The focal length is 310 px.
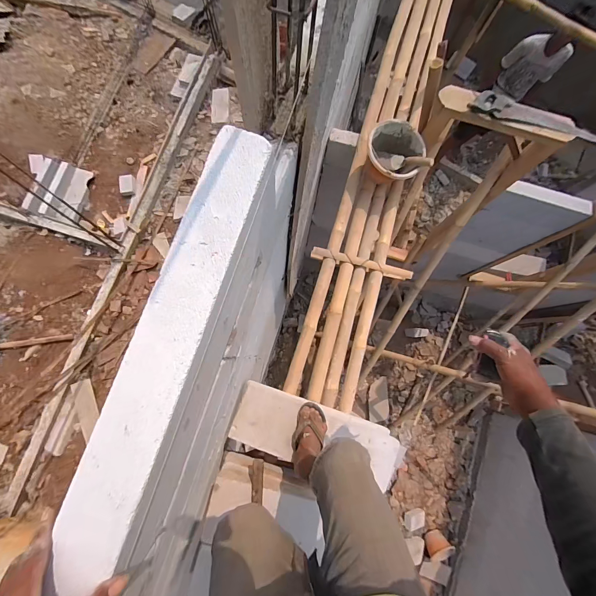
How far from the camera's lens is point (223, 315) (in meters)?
0.439

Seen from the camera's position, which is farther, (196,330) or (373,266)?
(373,266)

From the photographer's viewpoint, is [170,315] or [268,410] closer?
[170,315]

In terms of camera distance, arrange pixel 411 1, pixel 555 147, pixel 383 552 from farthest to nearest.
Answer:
pixel 411 1, pixel 555 147, pixel 383 552

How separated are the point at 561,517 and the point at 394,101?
1829mm

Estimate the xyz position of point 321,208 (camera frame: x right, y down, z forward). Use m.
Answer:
(0.204, -0.773, 2.678)

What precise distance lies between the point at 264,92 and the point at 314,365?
3.536ft

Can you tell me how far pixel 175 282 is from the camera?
0.363 m

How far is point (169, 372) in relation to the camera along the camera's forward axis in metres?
0.346

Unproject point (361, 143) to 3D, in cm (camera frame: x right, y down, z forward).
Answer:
(31.7, -77.4, 155.0)

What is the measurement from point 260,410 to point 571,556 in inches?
36.92

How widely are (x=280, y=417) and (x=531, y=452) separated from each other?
0.871 m

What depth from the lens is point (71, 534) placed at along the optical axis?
12.52 inches

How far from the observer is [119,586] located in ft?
1.033

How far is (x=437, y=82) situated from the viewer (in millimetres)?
1242

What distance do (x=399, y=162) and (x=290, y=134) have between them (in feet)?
3.288

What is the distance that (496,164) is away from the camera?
161.1 centimetres

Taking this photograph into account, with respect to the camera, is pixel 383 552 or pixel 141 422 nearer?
pixel 141 422

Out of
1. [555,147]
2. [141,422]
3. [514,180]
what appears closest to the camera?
[141,422]

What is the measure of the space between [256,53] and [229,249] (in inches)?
14.30

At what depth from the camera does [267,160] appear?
0.405 metres

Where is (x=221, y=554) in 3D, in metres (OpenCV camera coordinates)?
(-0.150, 0.506, 0.612)

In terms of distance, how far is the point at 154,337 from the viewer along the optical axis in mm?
353
